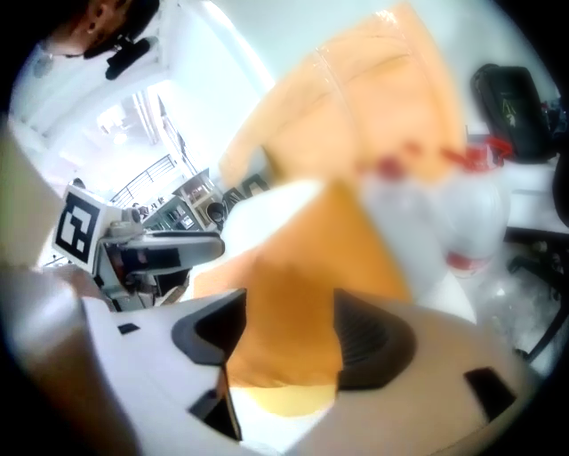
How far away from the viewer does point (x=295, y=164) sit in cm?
78.9
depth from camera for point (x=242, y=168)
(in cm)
120.8
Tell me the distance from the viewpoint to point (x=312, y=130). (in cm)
57.2
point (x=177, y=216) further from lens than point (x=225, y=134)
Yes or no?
yes
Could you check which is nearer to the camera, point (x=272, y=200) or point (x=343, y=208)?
point (x=343, y=208)
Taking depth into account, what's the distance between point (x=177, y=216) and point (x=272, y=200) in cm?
243.1
